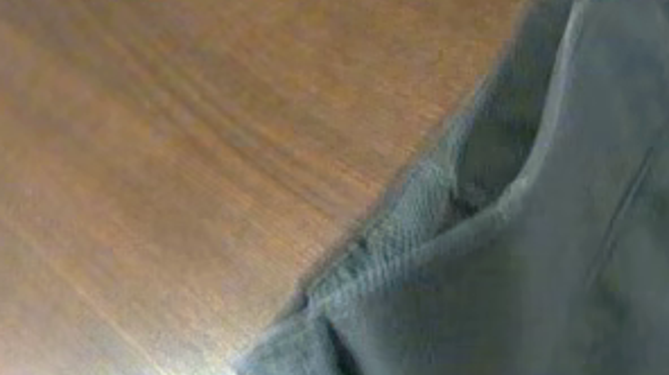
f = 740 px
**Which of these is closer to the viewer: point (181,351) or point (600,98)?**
point (600,98)

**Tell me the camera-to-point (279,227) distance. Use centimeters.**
33.5

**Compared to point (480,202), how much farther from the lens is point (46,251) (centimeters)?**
17.8

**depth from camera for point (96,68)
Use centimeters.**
44.3

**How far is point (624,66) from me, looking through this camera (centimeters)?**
24.1

